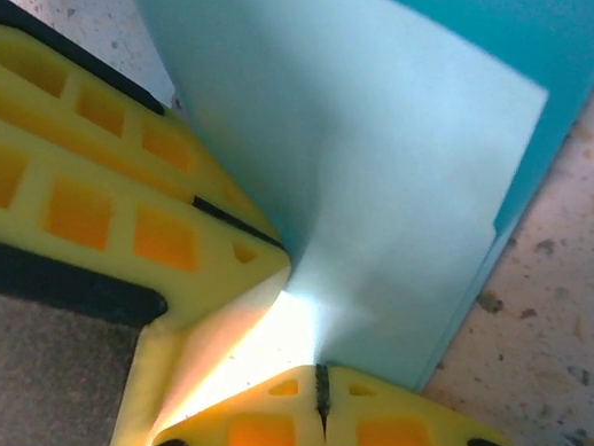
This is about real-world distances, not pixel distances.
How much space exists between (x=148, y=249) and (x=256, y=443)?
1.43 inches

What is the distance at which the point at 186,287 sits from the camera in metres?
0.057

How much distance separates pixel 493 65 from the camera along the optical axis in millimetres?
54

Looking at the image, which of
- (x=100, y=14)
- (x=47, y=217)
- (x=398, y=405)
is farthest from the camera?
(x=100, y=14)

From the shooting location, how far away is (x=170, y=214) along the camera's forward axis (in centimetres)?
6.5

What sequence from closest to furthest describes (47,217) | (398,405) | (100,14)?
(47,217) < (398,405) < (100,14)

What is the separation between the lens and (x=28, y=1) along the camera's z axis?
0.119m

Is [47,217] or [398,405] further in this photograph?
[398,405]

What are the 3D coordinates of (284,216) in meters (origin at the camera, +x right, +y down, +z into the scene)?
(-0.002, -0.001, 0.085)

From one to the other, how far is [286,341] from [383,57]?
0.204 ft

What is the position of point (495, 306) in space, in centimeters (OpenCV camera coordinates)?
(2.9, 1.2, 6.5)

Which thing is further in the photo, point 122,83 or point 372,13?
point 122,83

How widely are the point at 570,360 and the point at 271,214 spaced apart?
5.5cm

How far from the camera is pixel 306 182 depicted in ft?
0.259

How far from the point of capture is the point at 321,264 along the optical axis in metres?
0.084

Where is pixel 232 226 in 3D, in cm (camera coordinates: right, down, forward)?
(-1.1, 0.1, 7.6)

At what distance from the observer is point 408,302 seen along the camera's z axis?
7.4cm

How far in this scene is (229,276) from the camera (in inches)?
2.55

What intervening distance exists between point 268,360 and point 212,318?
5.1 cm

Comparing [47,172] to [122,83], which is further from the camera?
[122,83]

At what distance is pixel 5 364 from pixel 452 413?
0.198 ft

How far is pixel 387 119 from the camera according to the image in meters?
0.065

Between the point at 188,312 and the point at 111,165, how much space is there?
28 millimetres
